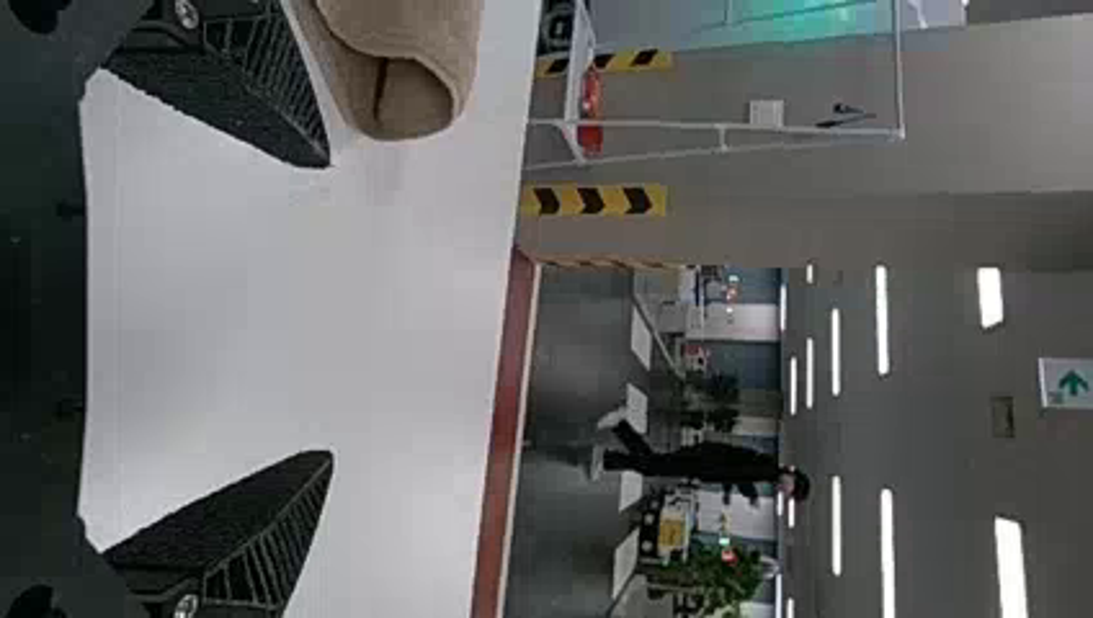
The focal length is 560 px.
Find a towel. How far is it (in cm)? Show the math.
Pixel: (395, 45)
Edges: (323, 69), (475, 69)
Span in pixels = 475 − 323 = 152 px
Actual span ≈ 8.6 cm
Distance from the camera = focal length × actual span / span in pixels = 560 × 8.6 / 152 = 31.7 cm
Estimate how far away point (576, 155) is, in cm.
218.9
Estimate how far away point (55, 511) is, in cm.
10.2
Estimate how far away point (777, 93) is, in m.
2.18
